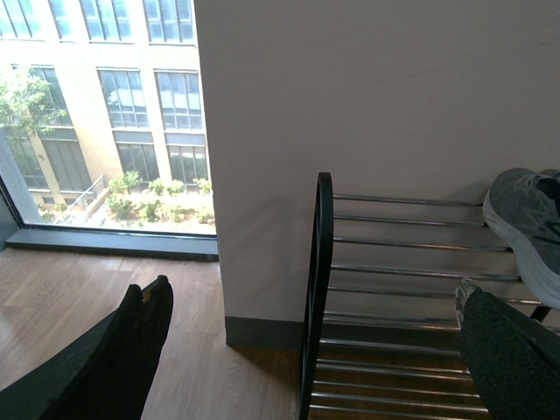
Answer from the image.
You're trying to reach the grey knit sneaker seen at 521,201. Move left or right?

right

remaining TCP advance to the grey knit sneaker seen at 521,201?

~0.292 meters

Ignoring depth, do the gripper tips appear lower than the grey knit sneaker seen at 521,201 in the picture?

yes

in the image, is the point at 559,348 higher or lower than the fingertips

lower

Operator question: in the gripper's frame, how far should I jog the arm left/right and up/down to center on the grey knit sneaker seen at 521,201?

right 0.284 meters, down 0.127 meters

